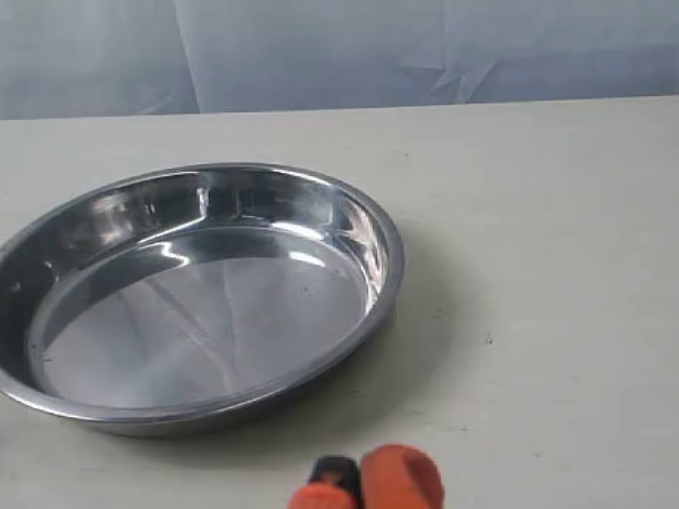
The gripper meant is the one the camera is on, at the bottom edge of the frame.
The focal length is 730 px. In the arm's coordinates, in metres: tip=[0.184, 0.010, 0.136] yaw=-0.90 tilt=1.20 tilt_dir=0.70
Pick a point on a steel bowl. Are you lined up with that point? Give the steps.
Steel bowl: pixel (188, 290)
Spot straight below the gripper: below the picture
Offset right in the picture ≈ -0.115 m
Offset up in the picture ≈ 0.271 m
Picture right, in the arm's axes = (cos(yaw), sin(yaw)) = (cos(-0.90), sin(-0.90)) = (0.622, -0.783)
Picture up, in the arm's axes = (-sin(yaw), cos(yaw)) = (0.783, 0.622)
Move = offset right * picture right + offset up * picture up = -0.115 * (0.622, -0.783) + 0.271 * (0.783, 0.622) = (0.141, 0.259) m
Goal = tip + move = (0.184, 0.010) + (0.141, 0.259) = (0.325, 0.269) m
Distance to move = sqrt(0.141^2 + 0.259^2) = 0.295 m
Lined up (within 0.02 m)? 0.295 >= 0.02, so no
